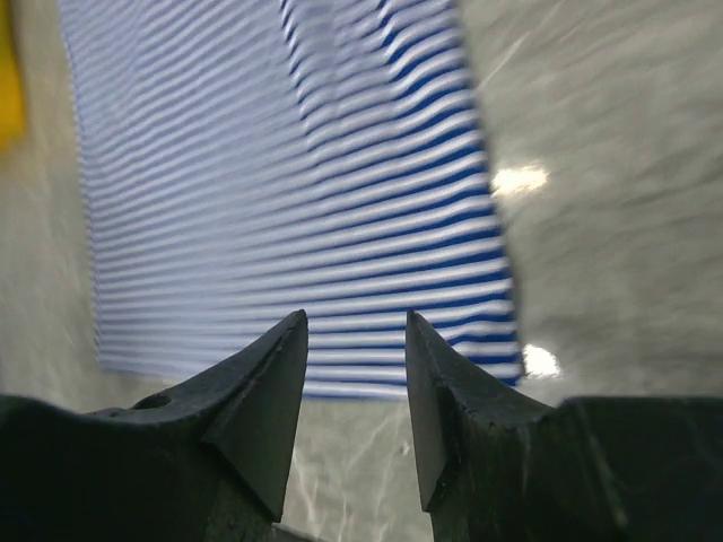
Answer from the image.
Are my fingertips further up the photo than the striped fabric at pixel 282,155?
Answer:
No.
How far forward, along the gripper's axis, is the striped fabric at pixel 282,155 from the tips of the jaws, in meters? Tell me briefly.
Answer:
The approach-axis offset between the TCP and the striped fabric at pixel 282,155 is 0.144 meters.
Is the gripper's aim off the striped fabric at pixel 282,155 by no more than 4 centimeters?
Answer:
no
